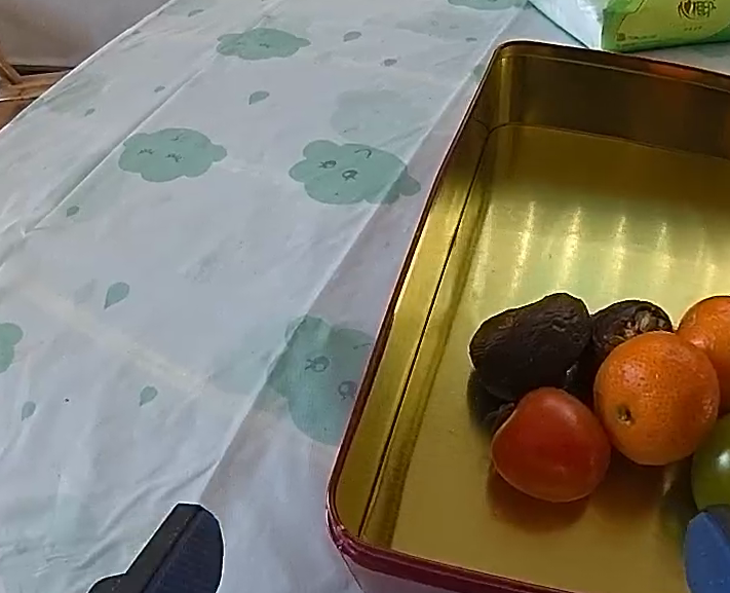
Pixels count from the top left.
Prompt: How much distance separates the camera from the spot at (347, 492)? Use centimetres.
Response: 15.2 centimetres

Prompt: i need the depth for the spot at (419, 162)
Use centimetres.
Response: 29.6 centimetres

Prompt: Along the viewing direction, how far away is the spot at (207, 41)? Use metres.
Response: 0.419 metres

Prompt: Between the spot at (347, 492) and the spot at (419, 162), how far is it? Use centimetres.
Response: 18.4 centimetres

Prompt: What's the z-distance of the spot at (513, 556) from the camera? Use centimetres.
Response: 17.2 centimetres

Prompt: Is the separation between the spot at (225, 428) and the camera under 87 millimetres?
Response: no

